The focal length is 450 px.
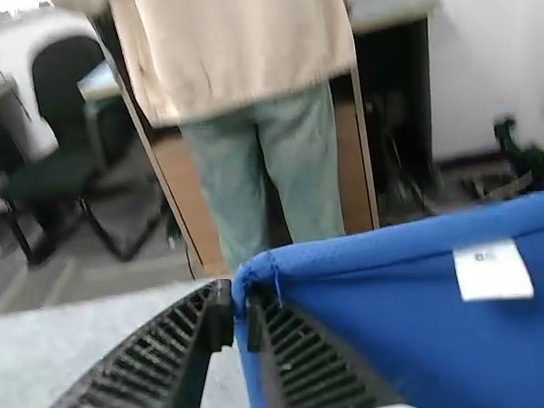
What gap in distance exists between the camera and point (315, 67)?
84.1 cm

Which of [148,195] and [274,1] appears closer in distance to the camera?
[274,1]

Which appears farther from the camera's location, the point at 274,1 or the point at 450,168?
the point at 450,168

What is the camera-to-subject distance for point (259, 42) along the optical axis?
789 mm

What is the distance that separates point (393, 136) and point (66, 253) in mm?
1404

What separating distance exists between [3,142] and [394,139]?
159.0cm

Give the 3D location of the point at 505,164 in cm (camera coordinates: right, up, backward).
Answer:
(87.8, 14.8, -176.6)

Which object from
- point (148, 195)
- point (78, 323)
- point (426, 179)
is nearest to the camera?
point (78, 323)

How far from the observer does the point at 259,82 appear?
825mm

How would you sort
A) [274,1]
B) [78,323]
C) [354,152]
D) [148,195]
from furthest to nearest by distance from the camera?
[148,195] → [354,152] → [274,1] → [78,323]

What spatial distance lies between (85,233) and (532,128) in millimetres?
1800

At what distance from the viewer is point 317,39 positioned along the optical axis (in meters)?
0.82

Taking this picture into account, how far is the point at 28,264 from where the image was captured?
6.180ft

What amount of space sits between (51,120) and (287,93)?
52.77 inches

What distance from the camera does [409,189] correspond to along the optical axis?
1.77m

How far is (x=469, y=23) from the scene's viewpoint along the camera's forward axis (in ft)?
5.06

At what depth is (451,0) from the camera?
4.959 feet

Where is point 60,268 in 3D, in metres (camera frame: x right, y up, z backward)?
(-0.855, -0.261, -1.814)

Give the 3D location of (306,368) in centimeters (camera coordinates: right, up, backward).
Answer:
(0.7, -3.2, -8.9)

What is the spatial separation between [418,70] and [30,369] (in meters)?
1.47

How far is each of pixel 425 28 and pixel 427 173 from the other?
0.54m

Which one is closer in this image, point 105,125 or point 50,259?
point 105,125

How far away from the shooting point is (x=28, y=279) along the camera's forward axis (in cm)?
180.0
